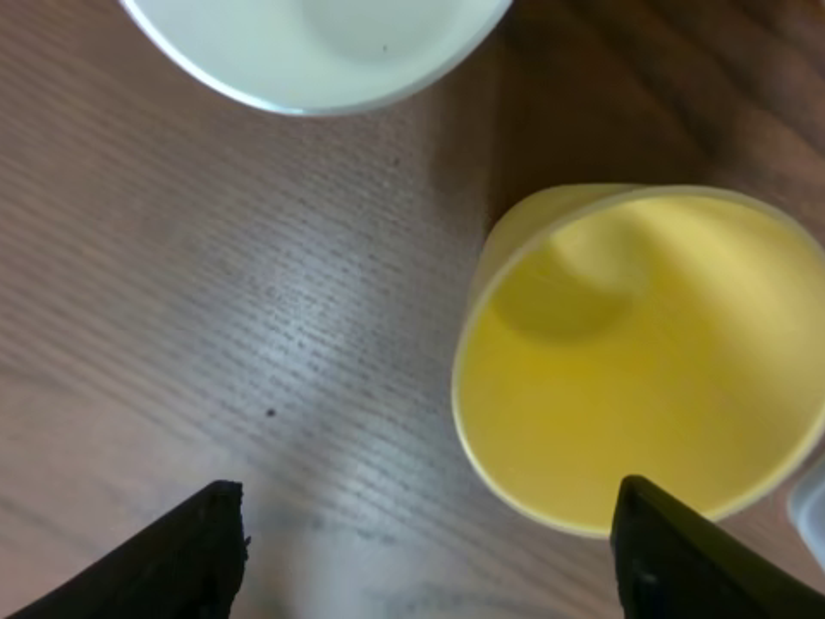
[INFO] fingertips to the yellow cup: 10.2 centimeters
